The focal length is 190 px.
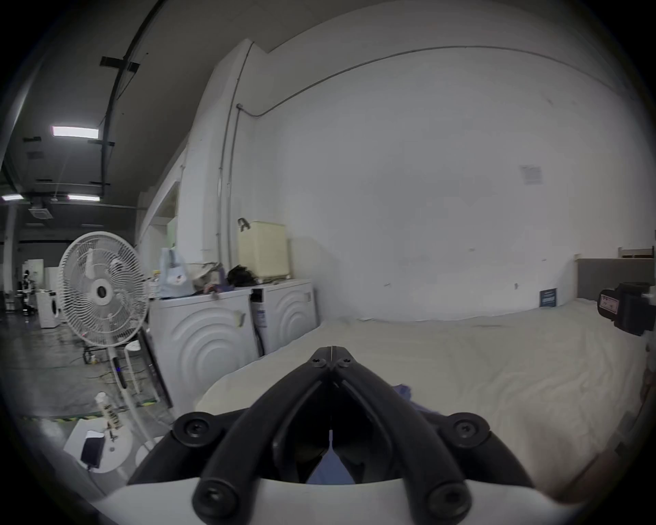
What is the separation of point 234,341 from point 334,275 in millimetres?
974

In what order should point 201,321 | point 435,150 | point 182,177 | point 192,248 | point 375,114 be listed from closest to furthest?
point 201,321, point 435,150, point 375,114, point 192,248, point 182,177

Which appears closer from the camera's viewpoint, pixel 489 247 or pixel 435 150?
pixel 489 247

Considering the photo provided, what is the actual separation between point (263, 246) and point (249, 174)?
1277 millimetres

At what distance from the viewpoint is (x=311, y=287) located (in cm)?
157.4

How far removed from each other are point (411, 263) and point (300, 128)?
1.842 meters

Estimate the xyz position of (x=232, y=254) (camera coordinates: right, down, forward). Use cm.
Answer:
(-101.9, -9.6, 190.5)

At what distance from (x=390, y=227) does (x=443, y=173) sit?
1.941 feet

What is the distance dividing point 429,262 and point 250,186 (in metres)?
2.108

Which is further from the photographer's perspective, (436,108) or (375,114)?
(375,114)

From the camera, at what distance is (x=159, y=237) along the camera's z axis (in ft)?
11.426

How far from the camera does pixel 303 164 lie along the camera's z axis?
1.797 meters

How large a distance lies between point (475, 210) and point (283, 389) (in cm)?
151.4

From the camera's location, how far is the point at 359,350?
0.851 metres

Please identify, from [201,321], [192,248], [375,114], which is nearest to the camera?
[201,321]

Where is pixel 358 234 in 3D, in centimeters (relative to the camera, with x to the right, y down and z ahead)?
(24.0, -23.0, 152.8)

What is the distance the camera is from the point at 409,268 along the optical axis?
132.9cm

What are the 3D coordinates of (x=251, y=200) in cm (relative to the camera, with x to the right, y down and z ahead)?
(-92.5, -75.1, 215.1)

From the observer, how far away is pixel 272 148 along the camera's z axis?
2043 mm

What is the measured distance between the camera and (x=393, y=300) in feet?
4.548

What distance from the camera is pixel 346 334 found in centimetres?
109.0

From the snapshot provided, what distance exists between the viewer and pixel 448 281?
118.5cm
